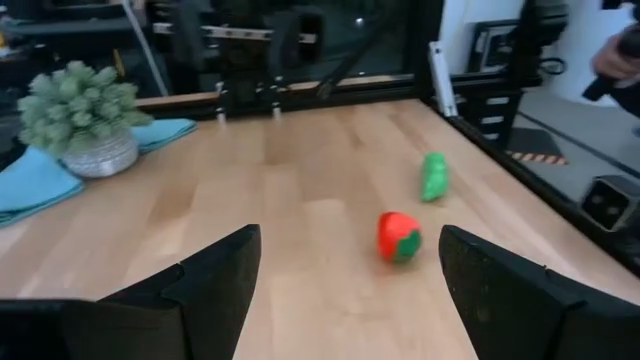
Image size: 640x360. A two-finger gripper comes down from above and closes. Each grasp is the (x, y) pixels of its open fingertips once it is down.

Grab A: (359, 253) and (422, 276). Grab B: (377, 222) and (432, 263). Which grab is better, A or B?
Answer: B

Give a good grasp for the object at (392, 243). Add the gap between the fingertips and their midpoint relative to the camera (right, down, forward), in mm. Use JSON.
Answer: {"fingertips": [[367, 238], [428, 256]], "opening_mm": 61, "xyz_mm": [72, 62, 316]}

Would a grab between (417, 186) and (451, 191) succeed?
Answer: Yes

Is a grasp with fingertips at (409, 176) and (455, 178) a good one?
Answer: Yes

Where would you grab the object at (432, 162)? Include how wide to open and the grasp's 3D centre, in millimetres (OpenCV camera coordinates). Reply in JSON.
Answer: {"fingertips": [[413, 180], [453, 184]], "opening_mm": 49, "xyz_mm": [141, -1, 415]}

